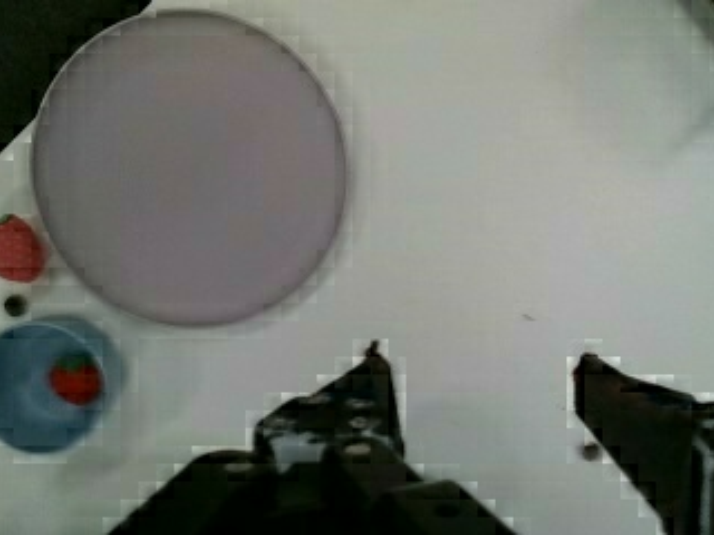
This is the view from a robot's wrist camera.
The spot at x=143, y=217 sits 20 in from the camera.
In camera coordinates, the spot at x=70, y=286 has a depth of 21 in.
The picture puts the spot at x=324, y=192 at a depth of 21 in.
The distance from the camera to the spot at x=244, y=212 comes out to 21 in.
